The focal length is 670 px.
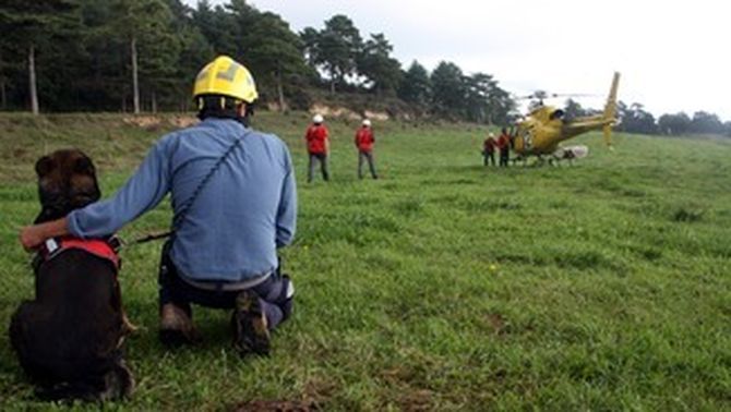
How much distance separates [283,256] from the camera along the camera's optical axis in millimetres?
7375

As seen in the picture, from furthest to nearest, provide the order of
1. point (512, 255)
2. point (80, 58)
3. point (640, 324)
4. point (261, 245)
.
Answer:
1. point (80, 58)
2. point (512, 255)
3. point (640, 324)
4. point (261, 245)

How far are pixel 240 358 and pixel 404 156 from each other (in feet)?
98.1

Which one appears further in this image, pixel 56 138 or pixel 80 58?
pixel 80 58

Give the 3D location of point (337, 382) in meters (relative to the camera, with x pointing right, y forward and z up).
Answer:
(-0.16, 3.89, -1.03)

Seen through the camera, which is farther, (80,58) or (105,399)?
(80,58)

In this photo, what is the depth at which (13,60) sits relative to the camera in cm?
4359

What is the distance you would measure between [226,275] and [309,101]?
68.1 meters

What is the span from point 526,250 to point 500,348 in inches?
143

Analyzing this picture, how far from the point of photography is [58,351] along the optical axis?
3.52 meters

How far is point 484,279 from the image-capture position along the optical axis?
21.0ft

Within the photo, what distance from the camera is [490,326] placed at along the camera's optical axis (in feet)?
16.5

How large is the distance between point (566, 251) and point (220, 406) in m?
5.22

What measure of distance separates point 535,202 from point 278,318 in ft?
29.5

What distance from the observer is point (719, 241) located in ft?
28.7

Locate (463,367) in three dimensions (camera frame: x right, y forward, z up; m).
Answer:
(0.61, 4.15, -1.01)

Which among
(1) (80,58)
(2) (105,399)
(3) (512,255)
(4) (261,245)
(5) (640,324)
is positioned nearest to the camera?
(2) (105,399)

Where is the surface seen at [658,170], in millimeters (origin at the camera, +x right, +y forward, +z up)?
(9653, 22031, 1168)

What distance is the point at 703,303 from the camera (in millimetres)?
5824

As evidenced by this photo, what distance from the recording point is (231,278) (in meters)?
4.12

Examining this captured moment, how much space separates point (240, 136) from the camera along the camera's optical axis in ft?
13.8

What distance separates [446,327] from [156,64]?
4754 cm

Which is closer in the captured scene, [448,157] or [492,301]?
[492,301]
